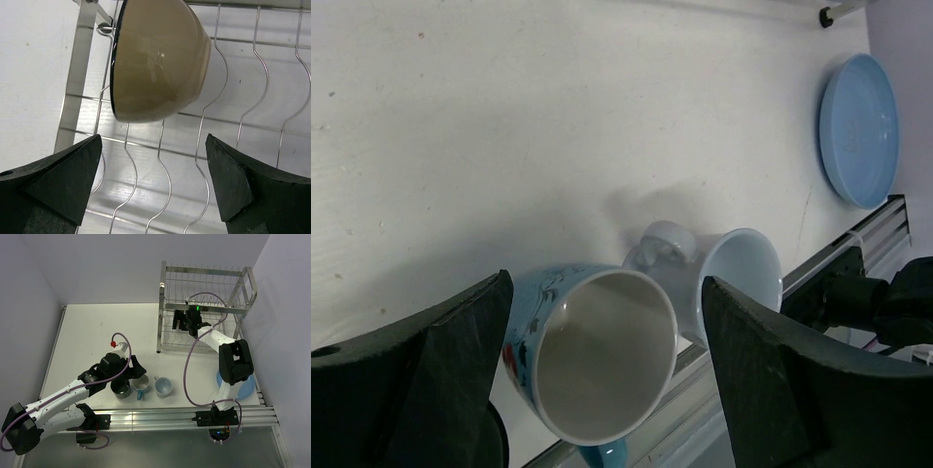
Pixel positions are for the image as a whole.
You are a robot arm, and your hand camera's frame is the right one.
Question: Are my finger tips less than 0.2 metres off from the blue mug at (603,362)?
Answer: yes

